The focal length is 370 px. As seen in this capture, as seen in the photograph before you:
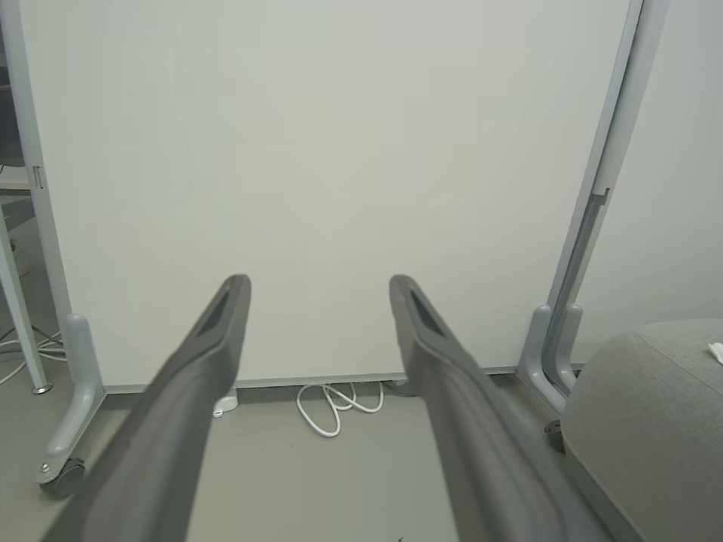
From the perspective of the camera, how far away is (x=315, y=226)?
66.2 cm

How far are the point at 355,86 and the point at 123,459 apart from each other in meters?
0.623

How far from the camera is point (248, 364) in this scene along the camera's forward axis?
0.743 meters

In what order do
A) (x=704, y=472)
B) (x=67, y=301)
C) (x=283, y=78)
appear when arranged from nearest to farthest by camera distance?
1. (x=704, y=472)
2. (x=283, y=78)
3. (x=67, y=301)

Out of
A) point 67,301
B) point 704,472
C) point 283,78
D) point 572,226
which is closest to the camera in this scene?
point 704,472

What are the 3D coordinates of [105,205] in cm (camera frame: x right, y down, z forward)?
(-42.3, -10.8, 57.2)

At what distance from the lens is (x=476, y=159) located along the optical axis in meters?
0.677

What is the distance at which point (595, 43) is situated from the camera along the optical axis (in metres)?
0.639

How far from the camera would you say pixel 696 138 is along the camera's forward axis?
75.3 centimetres

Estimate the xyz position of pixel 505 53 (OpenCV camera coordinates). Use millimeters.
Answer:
(239, -362, 613)

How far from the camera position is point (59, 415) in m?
0.714

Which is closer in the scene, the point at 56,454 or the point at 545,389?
the point at 56,454

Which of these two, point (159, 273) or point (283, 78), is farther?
point (159, 273)

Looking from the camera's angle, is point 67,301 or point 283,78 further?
point 67,301

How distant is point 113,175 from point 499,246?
0.713 meters

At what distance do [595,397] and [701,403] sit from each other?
0.497 feet

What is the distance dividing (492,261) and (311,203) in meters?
0.390

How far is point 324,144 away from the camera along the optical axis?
60.9 cm

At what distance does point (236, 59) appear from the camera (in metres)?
0.532

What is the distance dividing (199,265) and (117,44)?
362 mm

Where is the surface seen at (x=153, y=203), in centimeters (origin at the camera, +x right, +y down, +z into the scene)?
(-34.8, -11.3, 58.7)

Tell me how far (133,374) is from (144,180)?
1.295 ft

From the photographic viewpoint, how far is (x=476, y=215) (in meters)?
0.723
